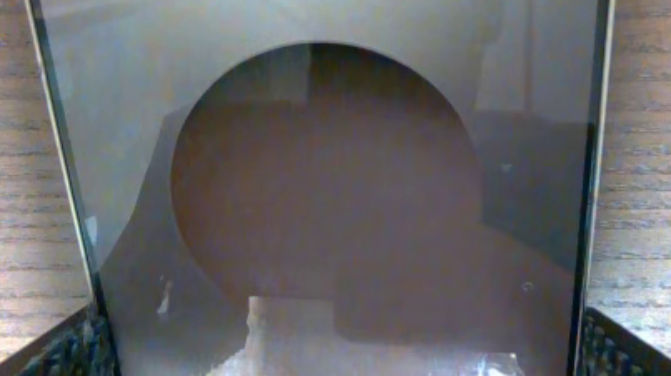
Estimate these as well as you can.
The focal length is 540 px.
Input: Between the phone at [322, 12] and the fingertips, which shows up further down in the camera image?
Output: The fingertips
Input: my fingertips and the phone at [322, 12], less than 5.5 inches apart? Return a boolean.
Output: True
